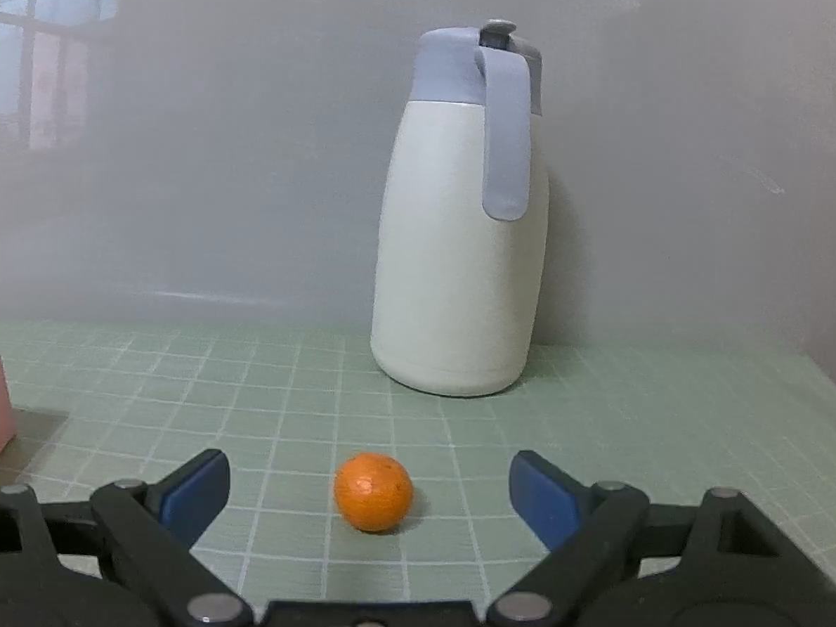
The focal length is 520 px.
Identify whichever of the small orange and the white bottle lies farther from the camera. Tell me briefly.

That's the white bottle.

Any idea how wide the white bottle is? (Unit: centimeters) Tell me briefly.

Around 11.6 cm, I'd say.

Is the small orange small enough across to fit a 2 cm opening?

No.

